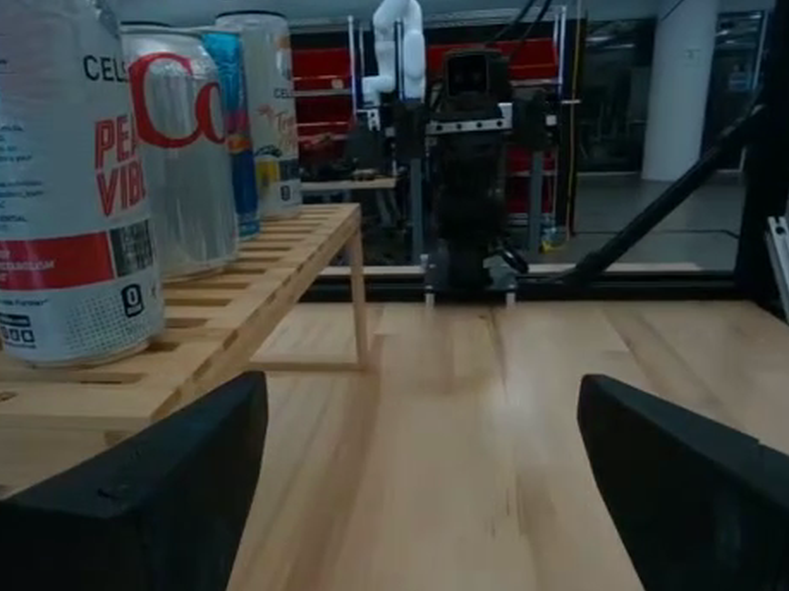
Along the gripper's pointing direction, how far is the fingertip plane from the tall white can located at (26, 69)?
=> 0.082 m.
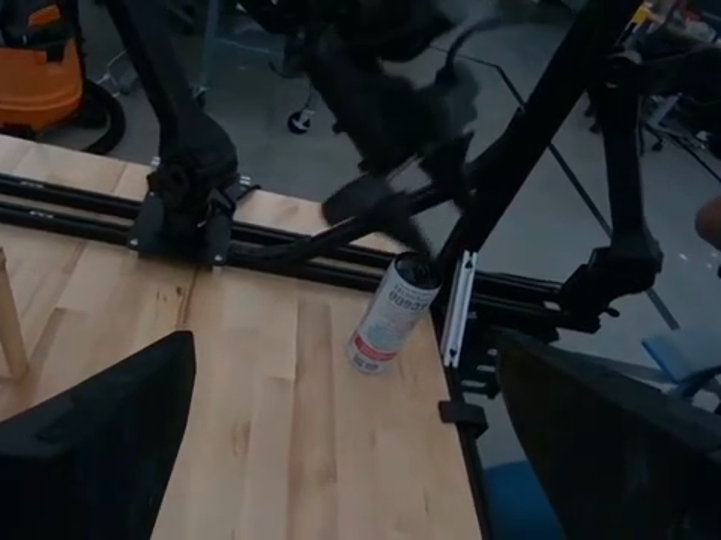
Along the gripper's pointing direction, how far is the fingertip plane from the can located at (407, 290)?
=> 0.365 m.
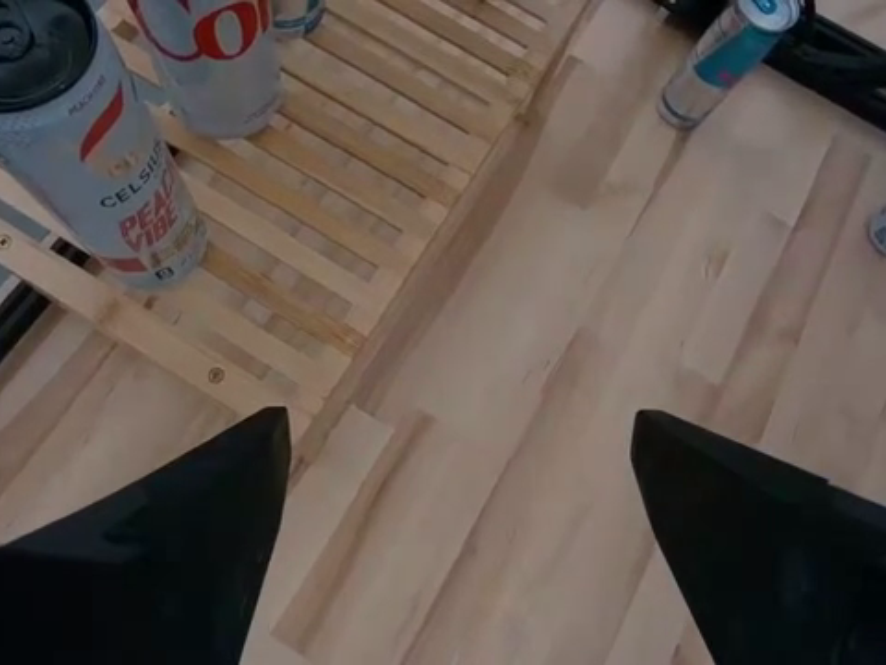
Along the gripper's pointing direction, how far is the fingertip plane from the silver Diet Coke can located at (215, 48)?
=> 0.212 m.
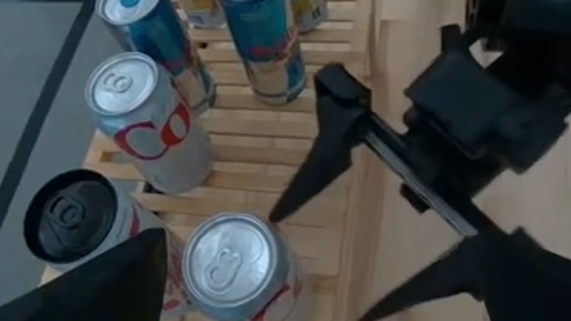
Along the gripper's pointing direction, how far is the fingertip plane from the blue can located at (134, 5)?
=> 0.284 m.
